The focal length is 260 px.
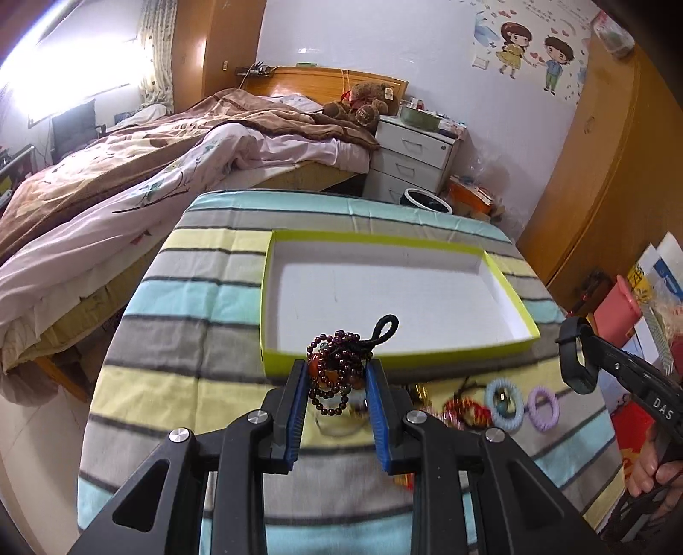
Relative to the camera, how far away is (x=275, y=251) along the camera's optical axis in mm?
277

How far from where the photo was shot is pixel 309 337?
0.217 m

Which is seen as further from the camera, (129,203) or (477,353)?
(129,203)

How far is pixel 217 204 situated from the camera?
0.345 meters

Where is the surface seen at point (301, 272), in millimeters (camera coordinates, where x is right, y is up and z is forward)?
(-39, 27, 271)

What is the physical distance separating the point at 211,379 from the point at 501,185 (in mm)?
1779

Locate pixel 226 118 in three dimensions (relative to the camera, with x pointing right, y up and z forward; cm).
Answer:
(-62.6, 100.9, 111.2)

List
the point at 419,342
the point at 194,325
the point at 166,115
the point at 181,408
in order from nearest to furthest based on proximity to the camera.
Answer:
the point at 181,408 < the point at 194,325 < the point at 419,342 < the point at 166,115

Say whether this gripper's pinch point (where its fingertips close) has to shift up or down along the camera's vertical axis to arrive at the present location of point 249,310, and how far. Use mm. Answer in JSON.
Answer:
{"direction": "up", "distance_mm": 24}

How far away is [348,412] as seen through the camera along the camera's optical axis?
0.589 feet

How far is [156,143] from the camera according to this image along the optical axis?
0.784 m

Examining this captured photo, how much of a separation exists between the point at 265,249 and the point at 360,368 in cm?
21.4

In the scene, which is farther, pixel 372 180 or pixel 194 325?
pixel 372 180

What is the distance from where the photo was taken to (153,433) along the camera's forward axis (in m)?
0.130

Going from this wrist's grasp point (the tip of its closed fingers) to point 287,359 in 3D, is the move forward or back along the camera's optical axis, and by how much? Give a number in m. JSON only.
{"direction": "forward", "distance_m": 0.040}

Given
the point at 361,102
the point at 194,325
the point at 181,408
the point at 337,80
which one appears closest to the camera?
the point at 181,408

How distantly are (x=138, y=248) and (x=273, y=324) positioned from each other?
20.25 inches

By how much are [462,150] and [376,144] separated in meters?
0.601

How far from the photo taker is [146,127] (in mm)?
1099

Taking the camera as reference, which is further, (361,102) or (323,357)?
(361,102)

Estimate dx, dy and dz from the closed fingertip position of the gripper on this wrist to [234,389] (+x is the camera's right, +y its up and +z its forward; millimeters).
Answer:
(-76, -31, 43)

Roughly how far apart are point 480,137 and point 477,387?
5.381 ft

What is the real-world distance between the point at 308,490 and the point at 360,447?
0.158 feet

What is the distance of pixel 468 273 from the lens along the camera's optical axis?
1.070ft

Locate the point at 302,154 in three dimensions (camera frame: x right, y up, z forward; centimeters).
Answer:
(-13.8, 54.0, 87.3)

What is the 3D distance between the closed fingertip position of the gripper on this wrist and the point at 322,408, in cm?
2.3

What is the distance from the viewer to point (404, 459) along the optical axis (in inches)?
2.41
